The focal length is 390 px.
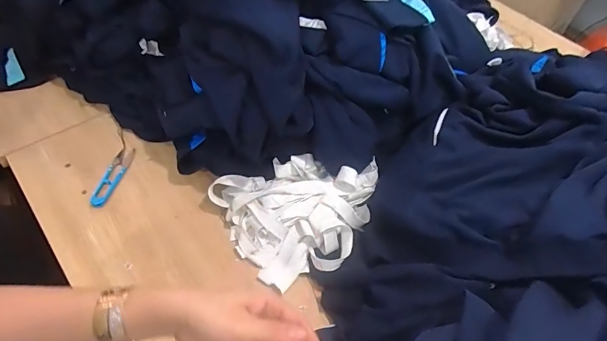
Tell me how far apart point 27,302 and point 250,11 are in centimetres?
40.7

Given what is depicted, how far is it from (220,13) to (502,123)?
436mm

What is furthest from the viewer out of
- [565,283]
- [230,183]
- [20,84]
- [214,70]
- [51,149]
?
[20,84]

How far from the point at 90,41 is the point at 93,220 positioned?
11.55 inches

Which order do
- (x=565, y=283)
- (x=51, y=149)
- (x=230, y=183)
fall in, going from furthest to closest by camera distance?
1. (x=51, y=149)
2. (x=230, y=183)
3. (x=565, y=283)

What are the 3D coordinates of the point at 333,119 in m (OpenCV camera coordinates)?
(0.043, -0.073, 0.560)

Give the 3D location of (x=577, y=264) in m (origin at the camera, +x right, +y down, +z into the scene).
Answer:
(0.300, 0.103, 0.430)

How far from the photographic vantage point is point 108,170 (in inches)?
24.86

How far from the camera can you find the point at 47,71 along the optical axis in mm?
712

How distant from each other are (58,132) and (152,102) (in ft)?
0.571

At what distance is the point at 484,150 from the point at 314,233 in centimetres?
27.5

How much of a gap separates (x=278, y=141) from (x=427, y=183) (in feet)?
0.718

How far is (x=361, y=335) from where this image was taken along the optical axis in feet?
1.578

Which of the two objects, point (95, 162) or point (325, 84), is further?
point (95, 162)

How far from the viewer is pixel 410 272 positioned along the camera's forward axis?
0.488m

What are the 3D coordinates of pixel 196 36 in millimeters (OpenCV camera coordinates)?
(-147, -184, 536)

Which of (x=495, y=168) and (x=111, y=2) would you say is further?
(x=111, y=2)

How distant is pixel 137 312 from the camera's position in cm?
34.5

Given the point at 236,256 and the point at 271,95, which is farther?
the point at 236,256

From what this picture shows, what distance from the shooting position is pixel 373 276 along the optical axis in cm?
50.9

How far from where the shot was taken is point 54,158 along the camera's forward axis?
0.640 m

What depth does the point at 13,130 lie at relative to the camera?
664 mm

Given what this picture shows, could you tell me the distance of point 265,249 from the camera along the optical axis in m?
0.572
